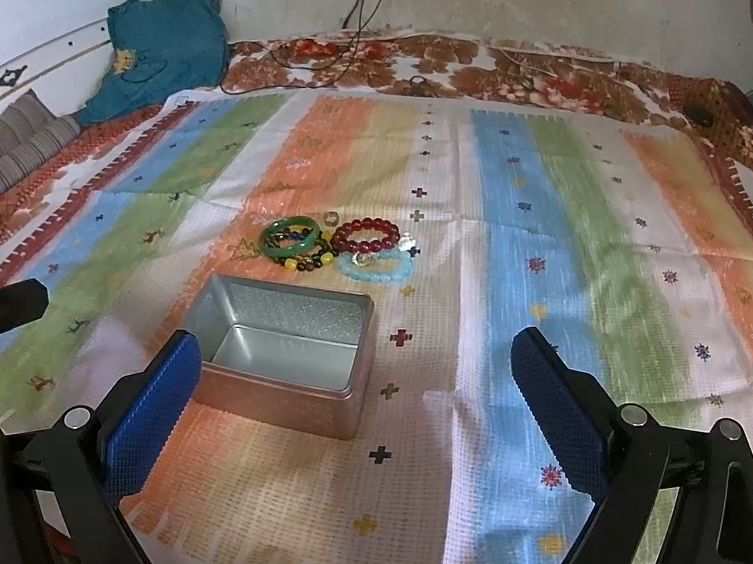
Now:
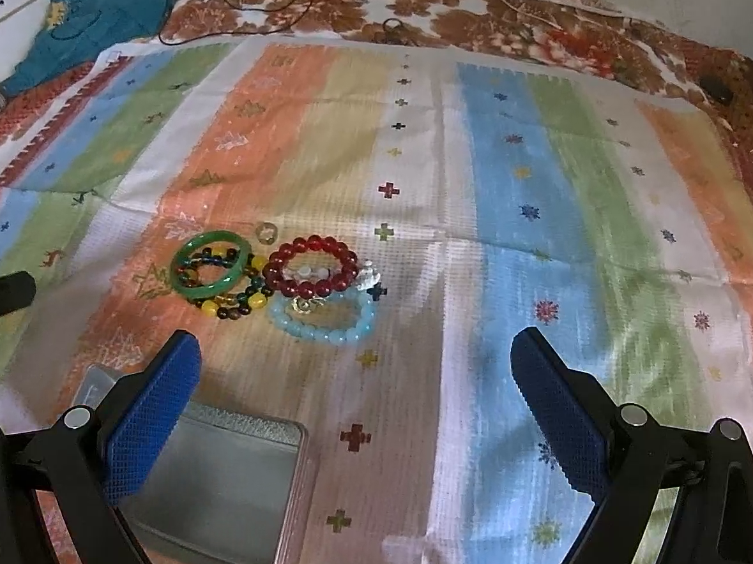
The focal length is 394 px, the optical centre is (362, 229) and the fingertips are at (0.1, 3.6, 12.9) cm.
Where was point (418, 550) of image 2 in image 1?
[449, 404]
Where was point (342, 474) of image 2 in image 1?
[391, 361]
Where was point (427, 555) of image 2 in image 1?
[457, 408]
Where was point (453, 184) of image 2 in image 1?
[466, 189]
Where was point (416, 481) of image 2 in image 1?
[445, 361]
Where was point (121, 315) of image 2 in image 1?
[219, 269]
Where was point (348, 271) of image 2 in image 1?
[393, 236]
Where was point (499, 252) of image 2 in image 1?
[500, 228]
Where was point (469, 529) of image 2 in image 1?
[487, 396]
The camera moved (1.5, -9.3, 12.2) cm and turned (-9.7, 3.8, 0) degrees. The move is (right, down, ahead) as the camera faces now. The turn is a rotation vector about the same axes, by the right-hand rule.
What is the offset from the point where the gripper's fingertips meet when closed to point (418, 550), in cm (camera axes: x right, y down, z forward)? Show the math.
Match in image 1: (449, 404)
Lens distortion: too large to triangulate
Depth ≈ 15.8 cm
Right of the camera ≈ 3.0 cm
Down from the camera ≈ 17.4 cm
Offset = (right, down, depth) − fingertips = (3.0, 17.4, 15.8) − (0.1, 3.6, 12.9) = (2.9, 13.8, 2.9) cm
Between the fingers? no
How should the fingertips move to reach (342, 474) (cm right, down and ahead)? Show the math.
Match in image 1: (391, 361)
Lens distortion: too large to triangulate
Depth ≈ 20.4 cm
Right of the camera ≈ -1.2 cm
Down from the camera ≈ 14.8 cm
Offset = (right, down, depth) − fingertips = (-1.2, 14.8, 20.4) − (0.1, 3.6, 12.9) = (-1.3, 11.2, 7.5) cm
Between the fingers? no
